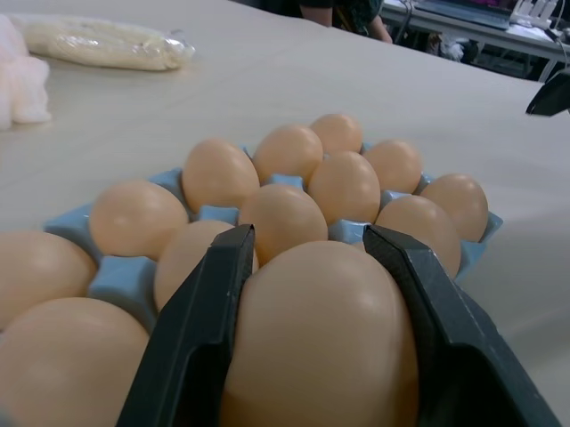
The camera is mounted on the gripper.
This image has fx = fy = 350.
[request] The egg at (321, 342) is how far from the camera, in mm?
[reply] I'd say 62 millimetres.
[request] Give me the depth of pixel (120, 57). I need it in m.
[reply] Its depth is about 0.353 metres.
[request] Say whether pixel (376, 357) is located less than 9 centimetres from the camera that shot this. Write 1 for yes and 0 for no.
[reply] 1
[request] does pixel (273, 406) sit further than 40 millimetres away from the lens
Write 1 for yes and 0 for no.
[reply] 1
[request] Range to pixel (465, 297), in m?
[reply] Somewhere near 0.064 metres.
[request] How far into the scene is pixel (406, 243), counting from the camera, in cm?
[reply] The camera is 8.0 centimetres from pixel (406, 243).
